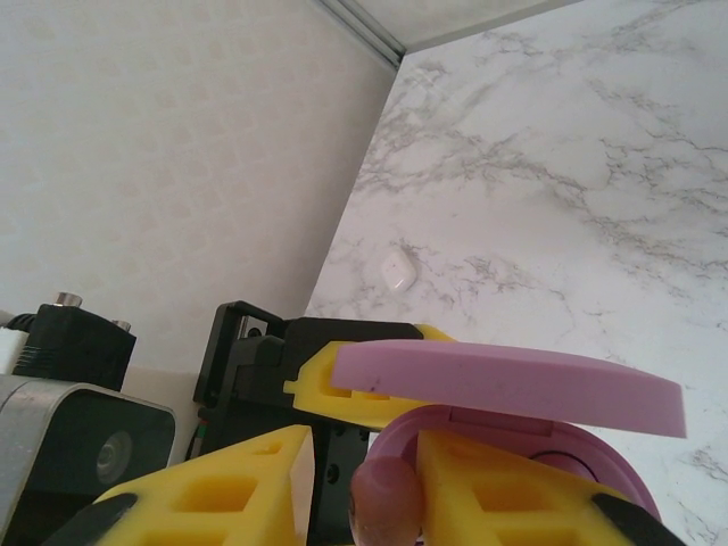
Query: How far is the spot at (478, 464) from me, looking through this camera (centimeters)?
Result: 7.3
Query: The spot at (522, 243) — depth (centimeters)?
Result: 47.7
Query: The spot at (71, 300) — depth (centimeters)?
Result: 9.4
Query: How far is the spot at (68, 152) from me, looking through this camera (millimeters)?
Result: 555
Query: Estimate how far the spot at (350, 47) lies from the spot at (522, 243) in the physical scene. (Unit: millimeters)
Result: 513
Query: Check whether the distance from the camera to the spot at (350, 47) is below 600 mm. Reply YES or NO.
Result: NO
